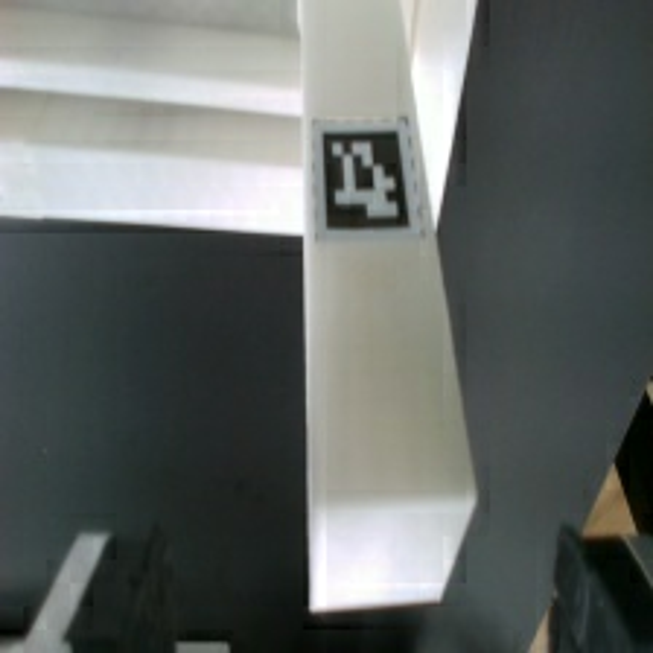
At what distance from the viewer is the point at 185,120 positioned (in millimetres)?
197

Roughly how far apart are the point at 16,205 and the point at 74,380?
102 millimetres

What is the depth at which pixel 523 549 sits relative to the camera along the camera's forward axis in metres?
0.381

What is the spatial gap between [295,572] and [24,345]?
21.5 cm

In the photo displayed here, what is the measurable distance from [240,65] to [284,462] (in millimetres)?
172

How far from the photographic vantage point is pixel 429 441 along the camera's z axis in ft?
0.318

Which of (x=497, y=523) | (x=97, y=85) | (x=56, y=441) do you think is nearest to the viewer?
(x=97, y=85)

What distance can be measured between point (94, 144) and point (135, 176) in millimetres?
17

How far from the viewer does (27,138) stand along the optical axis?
0.187 metres

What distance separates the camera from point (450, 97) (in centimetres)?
18.7

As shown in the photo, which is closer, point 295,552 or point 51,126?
point 51,126

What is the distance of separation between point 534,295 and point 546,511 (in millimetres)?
138

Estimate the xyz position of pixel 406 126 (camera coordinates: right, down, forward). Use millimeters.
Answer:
(22, -32, 133)

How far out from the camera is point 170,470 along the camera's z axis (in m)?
0.320

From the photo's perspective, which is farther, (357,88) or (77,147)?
(77,147)

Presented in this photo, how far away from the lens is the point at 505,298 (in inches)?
10.62

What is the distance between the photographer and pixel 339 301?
10.9 centimetres

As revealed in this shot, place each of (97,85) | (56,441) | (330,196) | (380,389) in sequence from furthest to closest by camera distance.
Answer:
(56,441) > (97,85) > (330,196) > (380,389)

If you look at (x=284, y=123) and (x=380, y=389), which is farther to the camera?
(x=284, y=123)

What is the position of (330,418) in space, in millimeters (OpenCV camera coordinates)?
(0, 12, 97)

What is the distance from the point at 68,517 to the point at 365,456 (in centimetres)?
31.8

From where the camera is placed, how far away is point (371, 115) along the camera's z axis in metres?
0.134

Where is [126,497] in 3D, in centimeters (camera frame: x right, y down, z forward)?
(-14.5, 7.0, 32.9)
